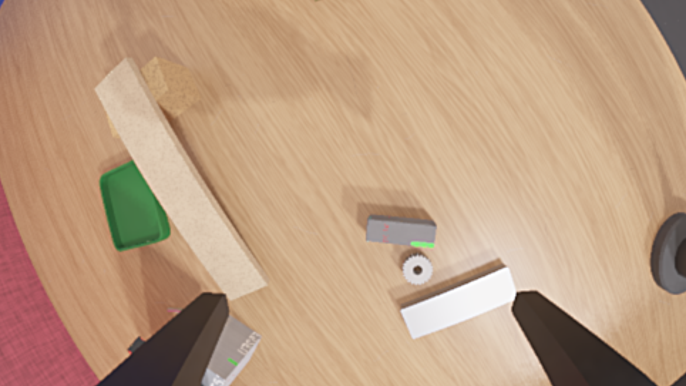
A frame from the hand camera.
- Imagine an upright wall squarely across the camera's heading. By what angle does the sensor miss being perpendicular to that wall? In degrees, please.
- 11°
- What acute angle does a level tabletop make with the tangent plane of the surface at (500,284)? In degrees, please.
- 0°
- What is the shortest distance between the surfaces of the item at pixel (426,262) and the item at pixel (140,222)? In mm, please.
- 252mm
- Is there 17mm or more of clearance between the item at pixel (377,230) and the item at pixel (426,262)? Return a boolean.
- false
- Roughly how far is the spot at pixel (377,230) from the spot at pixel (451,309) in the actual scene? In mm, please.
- 103mm
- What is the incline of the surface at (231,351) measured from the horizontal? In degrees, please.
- 90°
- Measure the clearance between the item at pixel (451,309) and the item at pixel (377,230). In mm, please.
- 47mm
